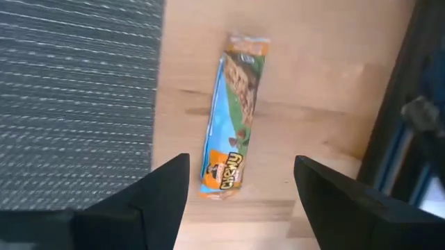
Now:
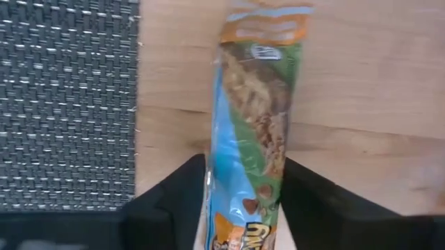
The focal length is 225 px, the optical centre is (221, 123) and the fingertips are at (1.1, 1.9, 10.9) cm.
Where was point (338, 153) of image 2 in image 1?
[277, 118]
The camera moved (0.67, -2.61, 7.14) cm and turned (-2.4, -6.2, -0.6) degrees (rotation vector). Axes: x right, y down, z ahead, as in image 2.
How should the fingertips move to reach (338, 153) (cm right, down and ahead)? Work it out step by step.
In image 1: (277, 118)
Lens distortion: small
Corrected for the turn = (277, 118) rotated by (2.4, 6.2, 0.6) degrees = (304, 109)
Shift in y = 109 - 153 = -44 px
Pixels from centre = 109 - 123 = -14 px
Depth = (focal length * move down - pixels from centre * move ahead) / shift = (225 * (-2.61) - (-14) * 7.14) / (-44) = (-587.25 - (-99.96)) / (-44) = -487.29 / (-44) = 11.1 cm
Right of the camera = (x - centre x) * depth / focal length = (338 - 221) * 11.1 / 225 = 5.8 cm
Down from the camera = (y - centre y) * depth / focal length = (153 - 123) * 11.1 / 225 = 1.5 cm
Offset = (right, down, depth) - fingertips = (5.8, 1.5, 11.1) - (1.1, 1.9, 10.9) = (4.7, -0.4, 0.2) cm
Between the fingers? maybe
